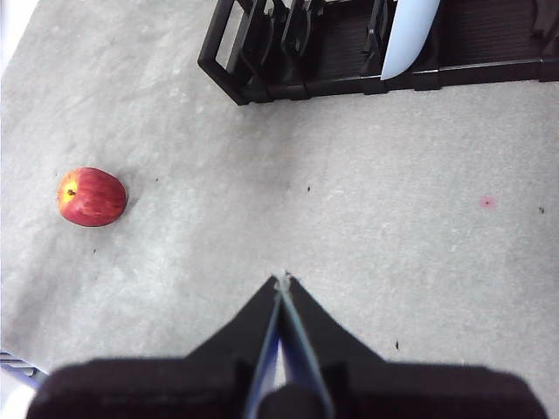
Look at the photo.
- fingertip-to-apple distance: 16 inches.
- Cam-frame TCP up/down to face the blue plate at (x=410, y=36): Up.
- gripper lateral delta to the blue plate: Right by 3 inches.
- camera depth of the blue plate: 11 inches.
